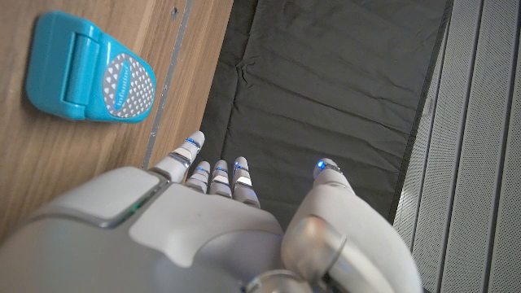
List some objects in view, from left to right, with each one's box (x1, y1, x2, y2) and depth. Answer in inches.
1. teal plastic clip: [25, 11, 156, 123]; 3.8 in
2. black fabric sheet: [198, 0, 448, 228]; 26.7 in

